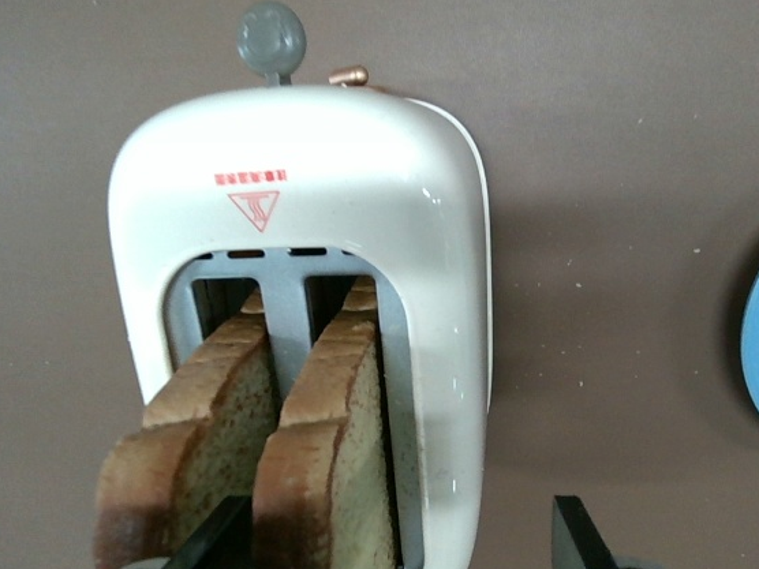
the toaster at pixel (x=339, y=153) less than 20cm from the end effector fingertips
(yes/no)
Yes

